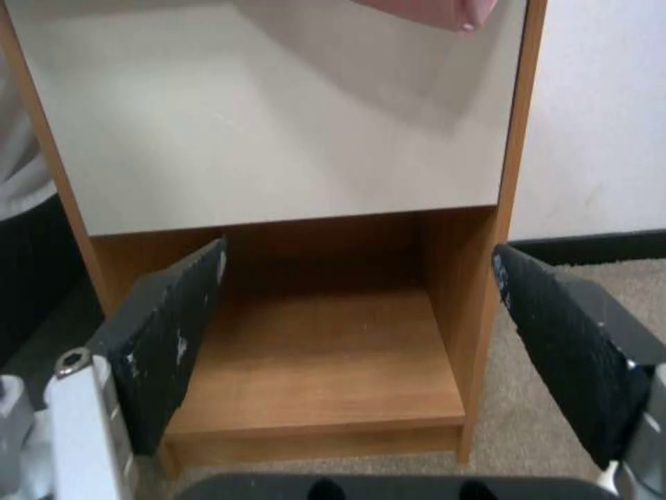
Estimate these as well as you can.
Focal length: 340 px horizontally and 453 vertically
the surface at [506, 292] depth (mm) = 108
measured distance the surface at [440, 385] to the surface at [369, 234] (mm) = 258
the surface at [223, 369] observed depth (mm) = 465
